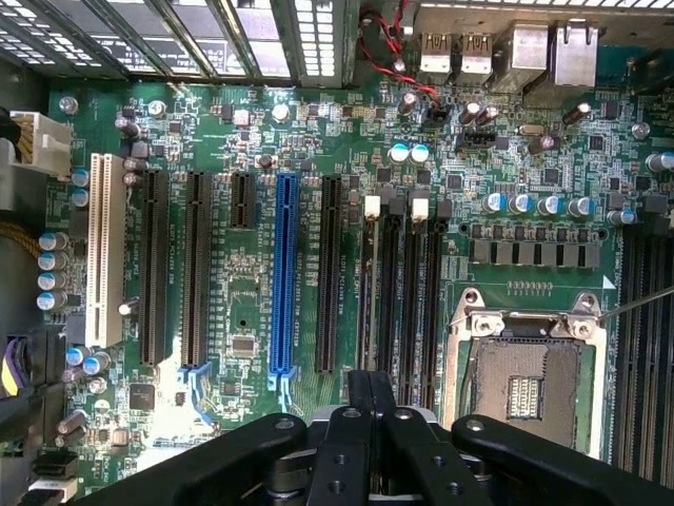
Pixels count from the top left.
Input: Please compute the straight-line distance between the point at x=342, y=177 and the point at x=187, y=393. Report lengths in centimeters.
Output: Around 12.7 cm
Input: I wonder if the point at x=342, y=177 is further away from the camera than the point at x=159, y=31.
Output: Yep
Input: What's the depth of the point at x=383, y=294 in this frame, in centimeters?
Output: Around 19.4 cm
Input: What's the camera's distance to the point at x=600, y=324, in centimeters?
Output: Around 19.4 cm
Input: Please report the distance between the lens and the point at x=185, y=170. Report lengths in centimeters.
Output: Around 19.5 cm
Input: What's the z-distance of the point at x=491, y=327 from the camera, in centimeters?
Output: Around 19.2 cm
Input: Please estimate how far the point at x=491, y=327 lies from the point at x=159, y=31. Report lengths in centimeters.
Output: Around 18.4 cm
